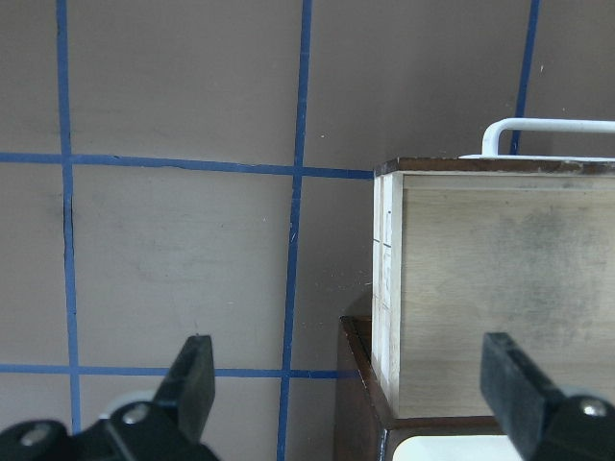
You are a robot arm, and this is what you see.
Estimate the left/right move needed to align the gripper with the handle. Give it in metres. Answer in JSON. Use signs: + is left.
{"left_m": -0.137}
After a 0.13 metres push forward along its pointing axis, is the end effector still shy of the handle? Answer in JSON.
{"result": true}
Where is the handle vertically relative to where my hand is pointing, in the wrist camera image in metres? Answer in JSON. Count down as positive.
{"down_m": -0.079}
